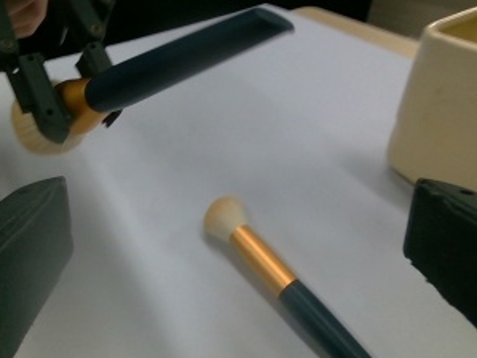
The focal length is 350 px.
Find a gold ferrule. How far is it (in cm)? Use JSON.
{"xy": [268, 266], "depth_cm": 20.0}
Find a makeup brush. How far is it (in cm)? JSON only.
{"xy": [136, 79], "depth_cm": 12.4}
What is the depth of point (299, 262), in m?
0.22
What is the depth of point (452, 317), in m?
0.18
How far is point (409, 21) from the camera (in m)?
1.45
